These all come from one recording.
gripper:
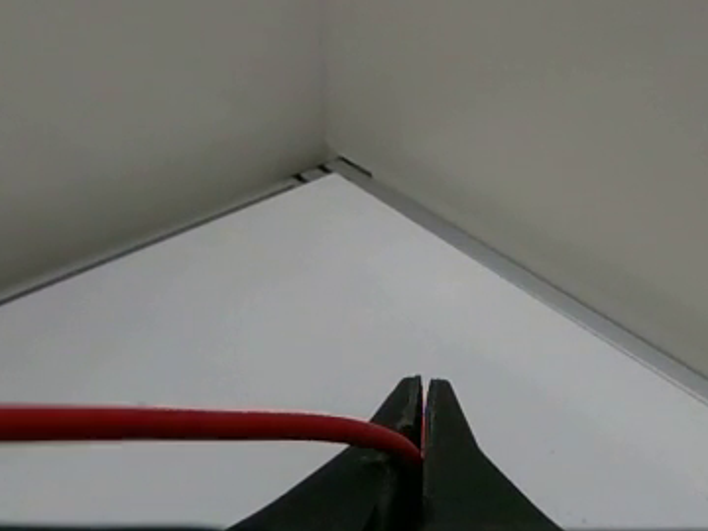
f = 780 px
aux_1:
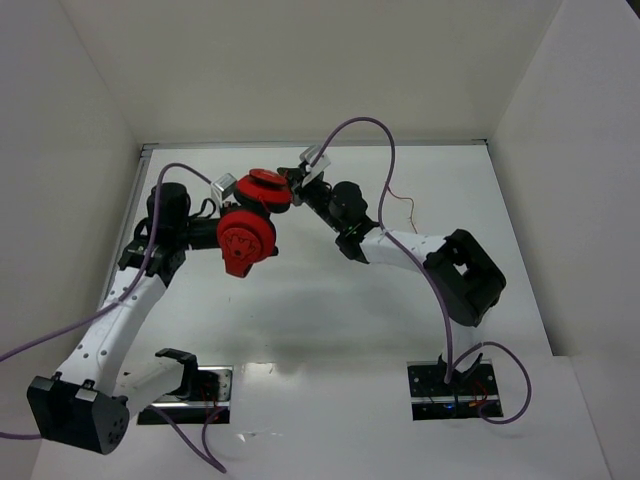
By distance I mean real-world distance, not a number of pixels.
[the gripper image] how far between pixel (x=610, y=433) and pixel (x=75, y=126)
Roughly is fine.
Around 46 centimeters.
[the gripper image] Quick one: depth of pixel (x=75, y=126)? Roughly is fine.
Depth: 63 centimeters.
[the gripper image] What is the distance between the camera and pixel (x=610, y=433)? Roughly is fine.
Somewhere near 48 centimeters.
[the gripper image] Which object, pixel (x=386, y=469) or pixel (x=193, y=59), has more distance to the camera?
Pixel (x=193, y=59) is farther.
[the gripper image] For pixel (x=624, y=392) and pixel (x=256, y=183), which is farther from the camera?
Pixel (x=256, y=183) is the more distant one.
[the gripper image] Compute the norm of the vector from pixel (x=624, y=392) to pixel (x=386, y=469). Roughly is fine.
45 centimeters or so.
